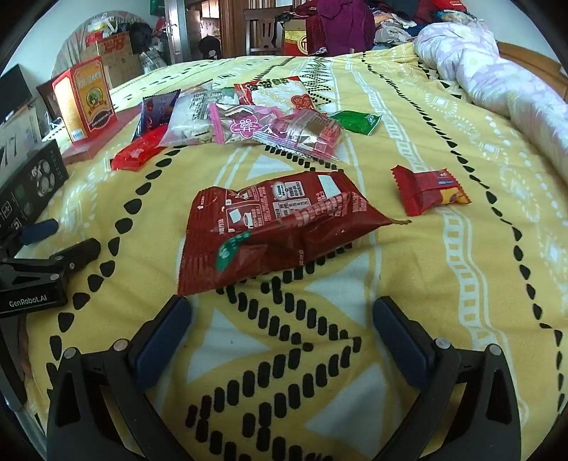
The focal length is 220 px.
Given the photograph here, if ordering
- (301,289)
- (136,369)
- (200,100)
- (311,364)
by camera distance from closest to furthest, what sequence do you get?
(136,369) → (311,364) → (301,289) → (200,100)

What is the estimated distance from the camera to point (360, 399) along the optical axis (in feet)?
0.204

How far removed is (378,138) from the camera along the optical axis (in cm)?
19.6

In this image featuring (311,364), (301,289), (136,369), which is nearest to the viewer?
(136,369)

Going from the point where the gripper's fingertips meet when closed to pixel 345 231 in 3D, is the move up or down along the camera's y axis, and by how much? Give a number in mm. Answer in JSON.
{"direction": "up", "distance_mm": 39}

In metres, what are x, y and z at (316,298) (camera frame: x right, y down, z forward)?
(0.015, 0.027, 0.093)

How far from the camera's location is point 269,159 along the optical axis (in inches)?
6.52

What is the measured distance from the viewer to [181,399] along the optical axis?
62 mm

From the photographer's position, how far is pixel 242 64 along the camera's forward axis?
1.886ft

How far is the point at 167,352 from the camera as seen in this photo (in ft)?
0.217

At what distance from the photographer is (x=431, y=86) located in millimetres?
438

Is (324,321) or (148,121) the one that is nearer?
(324,321)

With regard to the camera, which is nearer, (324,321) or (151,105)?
(324,321)

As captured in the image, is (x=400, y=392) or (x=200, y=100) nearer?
(x=400, y=392)

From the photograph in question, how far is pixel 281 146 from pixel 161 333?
0.527 feet

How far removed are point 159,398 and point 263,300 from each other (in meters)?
0.066

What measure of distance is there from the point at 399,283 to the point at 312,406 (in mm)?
68

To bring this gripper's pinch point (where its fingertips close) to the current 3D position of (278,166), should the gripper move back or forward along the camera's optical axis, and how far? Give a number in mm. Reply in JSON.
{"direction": "forward", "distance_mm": 30}

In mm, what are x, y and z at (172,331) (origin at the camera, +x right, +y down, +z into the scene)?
(-44, 38, 73)

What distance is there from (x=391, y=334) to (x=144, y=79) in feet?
3.512

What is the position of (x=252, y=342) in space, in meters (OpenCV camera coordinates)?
(-0.013, 0.043, 0.081)

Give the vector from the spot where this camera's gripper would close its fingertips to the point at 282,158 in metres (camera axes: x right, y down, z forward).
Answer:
(-0.002, -0.099, 0.037)

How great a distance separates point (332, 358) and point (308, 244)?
0.051m

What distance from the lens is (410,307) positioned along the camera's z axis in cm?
8.4

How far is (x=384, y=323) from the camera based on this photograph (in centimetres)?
7.7

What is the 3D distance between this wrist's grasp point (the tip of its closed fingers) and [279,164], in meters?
0.097

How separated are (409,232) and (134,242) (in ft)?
0.546
